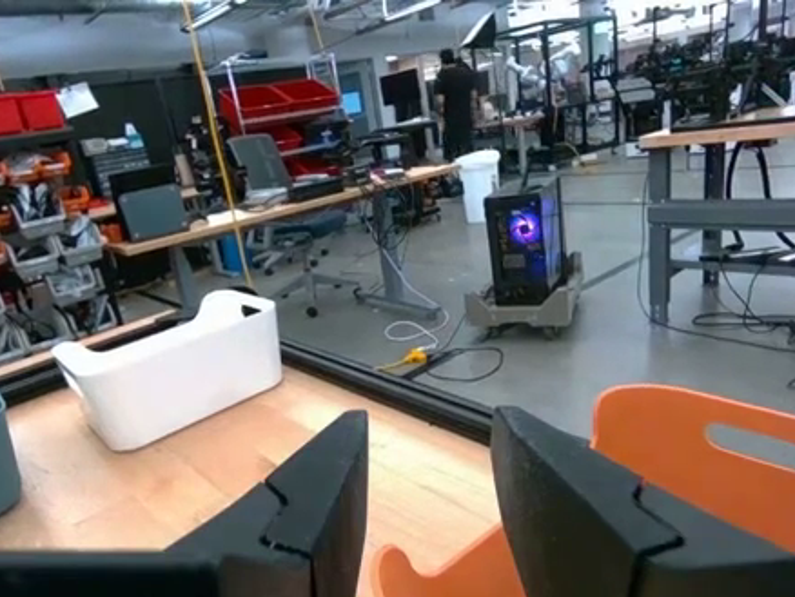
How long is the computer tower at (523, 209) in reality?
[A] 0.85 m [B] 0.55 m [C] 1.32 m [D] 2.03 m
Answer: B
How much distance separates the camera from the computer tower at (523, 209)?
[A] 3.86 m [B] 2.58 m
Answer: B
